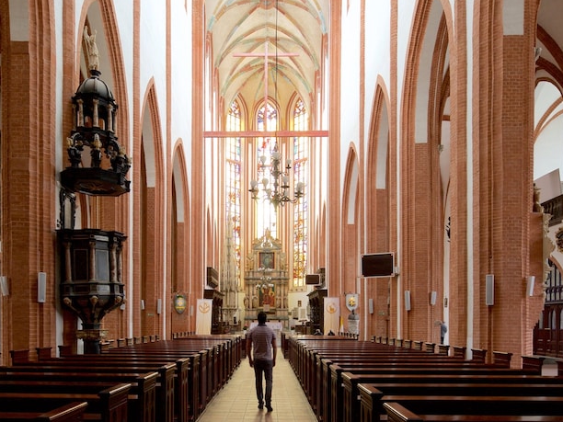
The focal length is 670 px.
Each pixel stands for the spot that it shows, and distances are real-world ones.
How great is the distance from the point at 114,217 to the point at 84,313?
4.03 m

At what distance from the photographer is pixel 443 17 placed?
42.6ft

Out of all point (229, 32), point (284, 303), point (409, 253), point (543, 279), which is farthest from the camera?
point (284, 303)

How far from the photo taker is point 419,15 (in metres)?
13.2

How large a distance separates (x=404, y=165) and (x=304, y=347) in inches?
203

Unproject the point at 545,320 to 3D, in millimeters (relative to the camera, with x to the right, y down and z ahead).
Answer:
(7593, 3152, 19513)

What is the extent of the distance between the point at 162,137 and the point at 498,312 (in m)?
12.3

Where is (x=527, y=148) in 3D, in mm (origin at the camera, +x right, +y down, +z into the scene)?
(3413, -870, 9338)

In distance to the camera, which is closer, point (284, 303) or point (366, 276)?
point (366, 276)

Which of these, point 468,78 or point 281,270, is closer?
point 468,78

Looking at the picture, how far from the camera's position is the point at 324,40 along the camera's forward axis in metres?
32.6

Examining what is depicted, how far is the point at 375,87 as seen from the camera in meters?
18.3

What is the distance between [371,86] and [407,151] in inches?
204

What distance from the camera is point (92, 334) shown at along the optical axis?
9.80m

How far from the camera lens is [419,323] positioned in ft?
45.6

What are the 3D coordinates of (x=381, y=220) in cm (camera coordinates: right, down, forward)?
(278, 25, 1868)

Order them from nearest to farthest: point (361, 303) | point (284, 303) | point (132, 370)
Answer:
1. point (132, 370)
2. point (361, 303)
3. point (284, 303)

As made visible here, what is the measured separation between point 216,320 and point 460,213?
81.3ft

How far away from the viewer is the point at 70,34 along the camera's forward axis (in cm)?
1036

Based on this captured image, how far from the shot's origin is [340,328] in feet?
77.5

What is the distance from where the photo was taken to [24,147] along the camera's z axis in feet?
29.3

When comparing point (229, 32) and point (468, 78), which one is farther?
point (229, 32)

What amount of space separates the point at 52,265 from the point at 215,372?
3.24 m
